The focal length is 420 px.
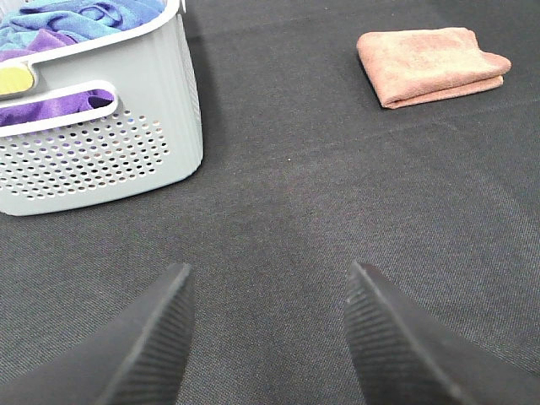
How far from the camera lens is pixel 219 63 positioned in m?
0.63

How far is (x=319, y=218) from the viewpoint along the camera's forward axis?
43.3 centimetres

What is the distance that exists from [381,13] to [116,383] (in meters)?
0.73

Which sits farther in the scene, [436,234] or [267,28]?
[267,28]

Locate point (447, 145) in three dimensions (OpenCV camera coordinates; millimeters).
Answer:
(209, -45, 490)

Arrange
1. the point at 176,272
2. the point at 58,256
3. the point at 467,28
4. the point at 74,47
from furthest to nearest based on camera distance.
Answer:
the point at 467,28, the point at 58,256, the point at 74,47, the point at 176,272

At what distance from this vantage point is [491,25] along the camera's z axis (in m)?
0.65

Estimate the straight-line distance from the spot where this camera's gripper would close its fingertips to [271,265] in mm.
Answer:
284

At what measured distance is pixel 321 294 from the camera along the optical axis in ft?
1.24

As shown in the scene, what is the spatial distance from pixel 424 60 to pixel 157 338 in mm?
560

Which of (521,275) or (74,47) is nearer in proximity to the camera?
(74,47)

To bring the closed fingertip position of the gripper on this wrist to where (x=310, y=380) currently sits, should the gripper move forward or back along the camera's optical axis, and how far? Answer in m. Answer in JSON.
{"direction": "forward", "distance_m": 0.212}

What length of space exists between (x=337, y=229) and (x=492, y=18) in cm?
48.4

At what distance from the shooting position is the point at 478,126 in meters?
0.51

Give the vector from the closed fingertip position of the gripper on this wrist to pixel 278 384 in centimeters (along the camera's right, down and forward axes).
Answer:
(0.8, 12.7, 21.1)

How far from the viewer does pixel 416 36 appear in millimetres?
586

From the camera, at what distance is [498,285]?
0.38 meters

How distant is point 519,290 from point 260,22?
542mm

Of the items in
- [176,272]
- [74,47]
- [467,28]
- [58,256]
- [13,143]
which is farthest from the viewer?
[467,28]

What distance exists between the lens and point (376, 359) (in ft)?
0.31

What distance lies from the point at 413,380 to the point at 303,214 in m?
0.36

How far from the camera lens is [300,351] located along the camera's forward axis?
13.69 inches

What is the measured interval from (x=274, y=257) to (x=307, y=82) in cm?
28.5

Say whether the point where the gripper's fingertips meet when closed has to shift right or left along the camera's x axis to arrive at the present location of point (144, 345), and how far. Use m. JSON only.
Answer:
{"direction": "left", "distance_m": 0.023}

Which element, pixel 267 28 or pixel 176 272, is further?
pixel 267 28

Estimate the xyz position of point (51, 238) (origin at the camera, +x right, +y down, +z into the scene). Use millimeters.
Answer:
(-225, 56, 436)

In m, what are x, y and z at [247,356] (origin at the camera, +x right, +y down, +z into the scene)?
(-0.017, 0.143, 0.347)
